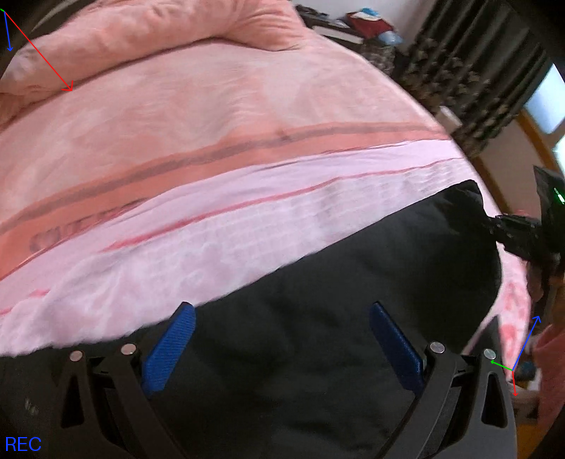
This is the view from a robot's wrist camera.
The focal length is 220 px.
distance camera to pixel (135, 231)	0.171 m
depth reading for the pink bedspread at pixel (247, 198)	0.209 m
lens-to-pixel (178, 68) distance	0.301 m
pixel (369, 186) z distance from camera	0.250 m
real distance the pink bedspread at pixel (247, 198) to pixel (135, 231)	0.115 m
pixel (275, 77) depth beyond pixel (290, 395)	0.184 m
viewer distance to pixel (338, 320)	0.175 m
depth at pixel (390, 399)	0.123 m
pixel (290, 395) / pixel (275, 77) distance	0.472 m
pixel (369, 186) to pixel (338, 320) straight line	0.166 m
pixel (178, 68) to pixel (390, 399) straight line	0.591 m
